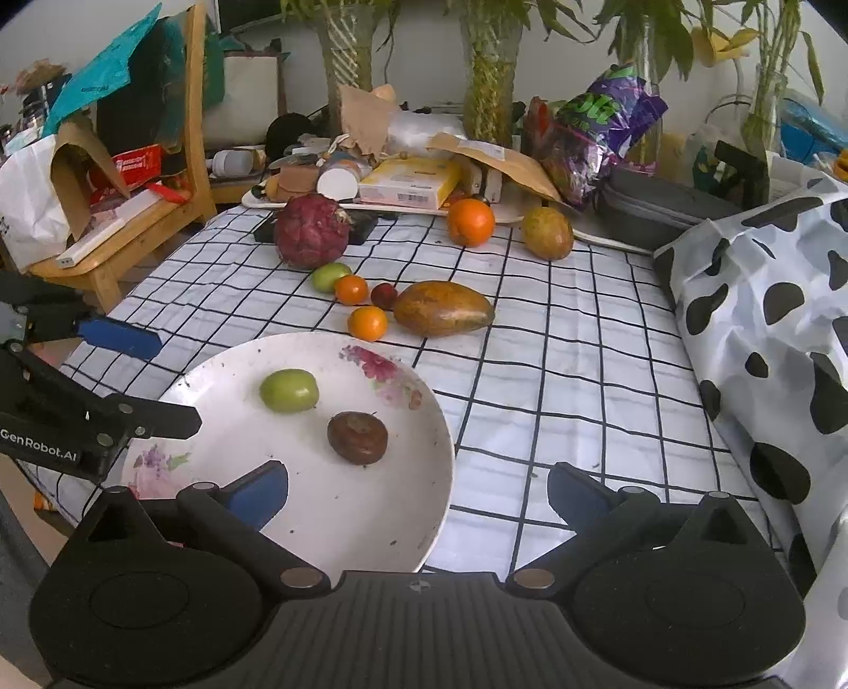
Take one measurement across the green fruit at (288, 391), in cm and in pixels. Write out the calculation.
True span ≈ 2.8 cm
Edge pixels: (284, 370), (293, 412)
Span in pixels = √((293 − 284)² + (412 − 370)²) = 43 px
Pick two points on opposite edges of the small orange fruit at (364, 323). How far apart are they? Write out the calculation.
True span ≈ 3.1 cm
Edge pixels: (347, 323), (387, 323)
Span in pixels = 387 − 347 = 40 px
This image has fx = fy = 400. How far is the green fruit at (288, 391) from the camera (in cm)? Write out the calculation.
Distance from the camera = focal length × true span ÷ span in pixels = 400 × 2.8 ÷ 43 = 26.0 cm
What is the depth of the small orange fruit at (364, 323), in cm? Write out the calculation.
Distance from the camera = focal length × true span ÷ span in pixels = 400 × 3.1 ÷ 40 = 31.0 cm
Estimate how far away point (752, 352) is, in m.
0.24
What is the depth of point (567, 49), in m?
0.73
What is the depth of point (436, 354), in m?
0.30
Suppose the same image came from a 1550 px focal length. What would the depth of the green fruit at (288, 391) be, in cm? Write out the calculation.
Distance from the camera = focal length × true span ÷ span in pixels = 1550 × 2.8 ÷ 43 = 100.9 cm
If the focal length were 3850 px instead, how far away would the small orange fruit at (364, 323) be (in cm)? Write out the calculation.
Distance from the camera = focal length × true span ÷ span in pixels = 3850 × 3.1 ÷ 40 = 298.4 cm
